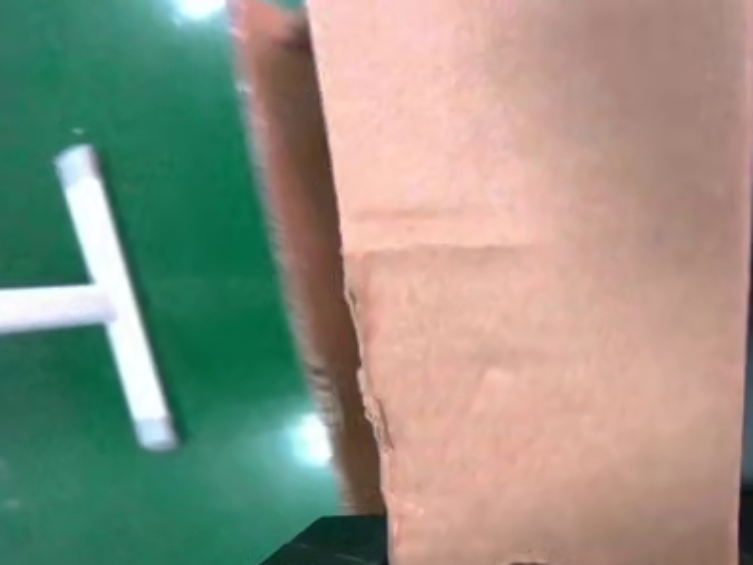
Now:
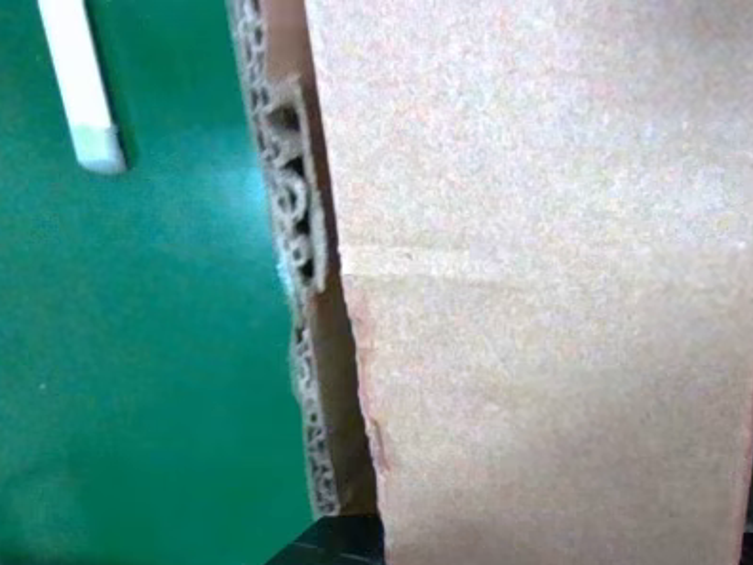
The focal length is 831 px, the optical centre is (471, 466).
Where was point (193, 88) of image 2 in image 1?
[227, 376]
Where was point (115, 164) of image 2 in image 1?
[170, 442]
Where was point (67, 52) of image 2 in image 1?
[130, 366]
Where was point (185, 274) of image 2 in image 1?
[231, 519]
